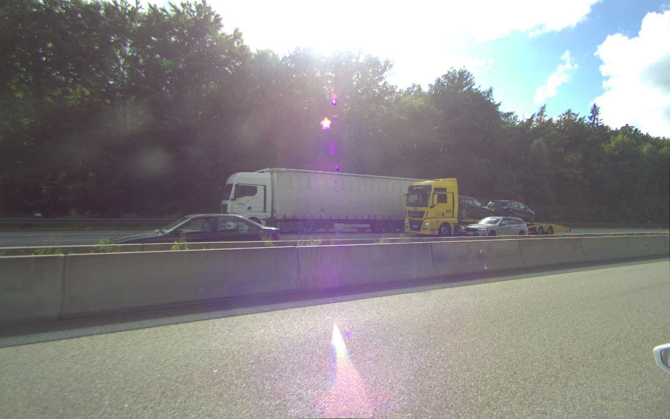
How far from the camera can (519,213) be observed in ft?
89.1

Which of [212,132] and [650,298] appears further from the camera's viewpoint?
[212,132]

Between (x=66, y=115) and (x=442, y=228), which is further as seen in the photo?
(x=66, y=115)

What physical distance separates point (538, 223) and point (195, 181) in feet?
104

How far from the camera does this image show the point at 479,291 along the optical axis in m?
6.55

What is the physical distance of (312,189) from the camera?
2263cm

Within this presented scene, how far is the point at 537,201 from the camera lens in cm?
5865

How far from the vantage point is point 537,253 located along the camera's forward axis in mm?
10474

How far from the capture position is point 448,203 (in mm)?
22614

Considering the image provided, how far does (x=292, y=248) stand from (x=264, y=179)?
1529 cm

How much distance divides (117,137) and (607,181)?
82.2 metres

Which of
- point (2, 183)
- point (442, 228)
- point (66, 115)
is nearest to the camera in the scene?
point (442, 228)

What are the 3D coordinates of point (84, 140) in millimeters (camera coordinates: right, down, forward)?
(-25192, -6848, 34264)

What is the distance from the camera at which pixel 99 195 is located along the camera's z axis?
1187 inches

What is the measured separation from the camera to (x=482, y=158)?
65.0 meters

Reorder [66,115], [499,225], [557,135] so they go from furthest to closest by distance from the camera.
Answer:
[557,135], [66,115], [499,225]

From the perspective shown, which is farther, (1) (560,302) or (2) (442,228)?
(2) (442,228)

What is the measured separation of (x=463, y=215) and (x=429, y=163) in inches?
1161

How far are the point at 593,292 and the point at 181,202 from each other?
32865 millimetres

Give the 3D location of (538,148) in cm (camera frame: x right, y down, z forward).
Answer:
(3515, -1056, 5994)

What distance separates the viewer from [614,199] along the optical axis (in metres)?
73.2

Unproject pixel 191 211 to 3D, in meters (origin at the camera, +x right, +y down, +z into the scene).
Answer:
(-14.20, -0.09, 33.43)

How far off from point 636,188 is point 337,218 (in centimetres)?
8783
